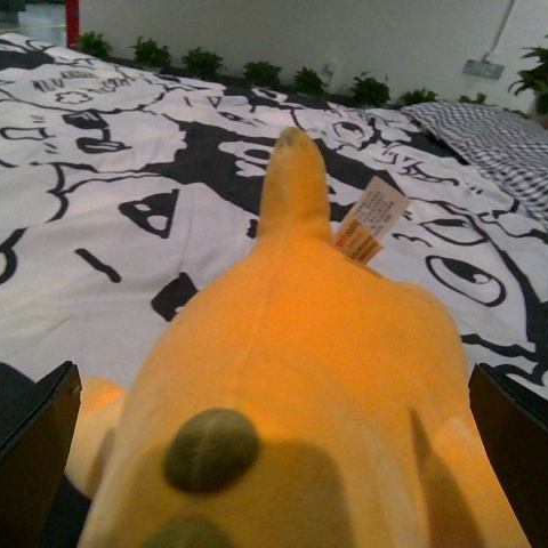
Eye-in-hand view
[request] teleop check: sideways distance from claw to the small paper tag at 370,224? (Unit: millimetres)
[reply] right 55
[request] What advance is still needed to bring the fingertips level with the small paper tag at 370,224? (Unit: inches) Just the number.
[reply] 4.7
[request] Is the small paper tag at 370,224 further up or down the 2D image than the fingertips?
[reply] up
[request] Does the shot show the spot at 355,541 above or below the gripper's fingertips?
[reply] below
